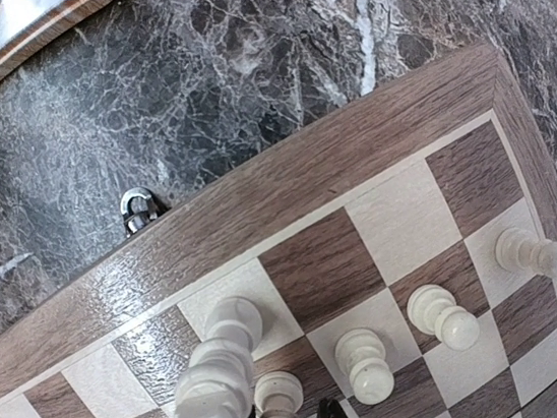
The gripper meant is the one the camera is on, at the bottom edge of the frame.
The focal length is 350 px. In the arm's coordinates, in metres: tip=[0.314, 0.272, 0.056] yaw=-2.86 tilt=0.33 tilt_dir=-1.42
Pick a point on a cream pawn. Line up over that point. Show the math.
Cream pawn: at (275, 400)
Where the gripper would land: (286, 414)
Offset right in the picture ≈ -0.003 m
Offset up in the picture ≈ 0.001 m
Picture right, in the arm's axes = (cos(yaw), sin(yaw)) = (cos(-2.86), sin(-2.86)) = (-0.961, -0.278)
Picture up, in the arm's axes = (-sin(yaw), cos(yaw)) = (0.278, -0.961)
Move = offset right × picture right + offset up × picture up = -0.003 × (-0.961, -0.278) + 0.001 × (0.278, -0.961) = (0.003, 0.000) m
Goal = tip + move = (0.314, 0.272) + (0.003, 0.000) = (0.317, 0.272) m
Length of the move = √(0.003² + 0.000²) = 0.003 m
Lined up already (within 0.02 m)? 0.003 < 0.02, so yes
